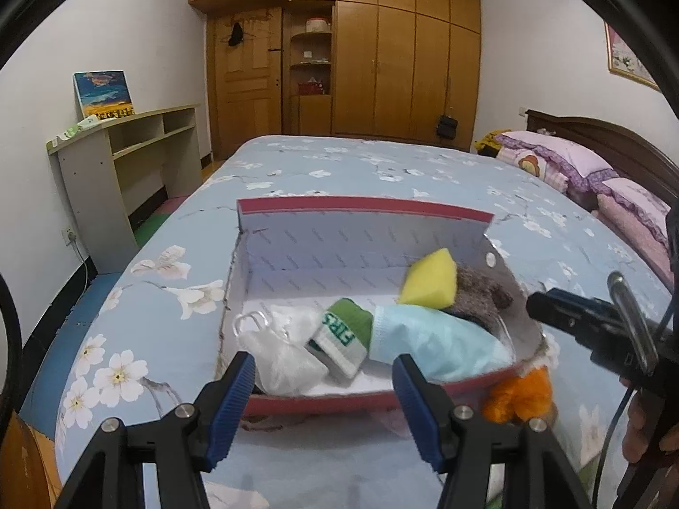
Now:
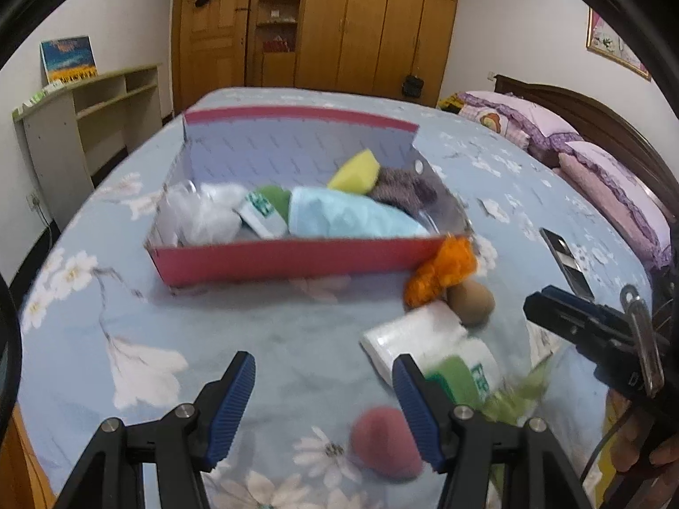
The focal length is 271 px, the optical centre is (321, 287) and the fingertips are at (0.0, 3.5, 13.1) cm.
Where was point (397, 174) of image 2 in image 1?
[474, 277]
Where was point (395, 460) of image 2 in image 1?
out of view
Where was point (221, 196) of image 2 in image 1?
[297, 328]
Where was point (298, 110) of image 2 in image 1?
[371, 202]
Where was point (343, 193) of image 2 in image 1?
[424, 310]
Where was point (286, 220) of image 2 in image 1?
[367, 347]
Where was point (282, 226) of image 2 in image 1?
[363, 353]
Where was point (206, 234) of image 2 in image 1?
[288, 385]
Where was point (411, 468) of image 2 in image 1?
out of view
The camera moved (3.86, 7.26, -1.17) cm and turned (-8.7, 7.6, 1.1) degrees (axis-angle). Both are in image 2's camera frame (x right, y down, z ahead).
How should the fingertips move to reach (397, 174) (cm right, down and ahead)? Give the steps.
Match in image 1: (474, 277)
Lens distortion: too large to triangulate
Estimated depth ~ 26.4 cm
Right of the camera ~ 8.1 cm
Down from the camera ~ -12.2 cm
From the fingertips = (right, down, depth) - fingertips = (8.1, -12.2, 26.4) - (0.0, 3.5, 13.1) = (8.1, -15.7, 13.3) cm
Between the fingers? no
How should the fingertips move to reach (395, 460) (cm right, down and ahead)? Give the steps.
Match in image 1: out of view, so can't triangulate
Estimated depth ~ 12.2 cm
Right of the camera ~ 4.0 cm
Down from the camera ~ 9.4 cm
From the fingertips = (right, down, depth) - fingertips = (4.0, 9.4, 12.2) - (0.0, 3.5, 13.1) = (4.0, 5.9, -0.9) cm
Between the fingers? no
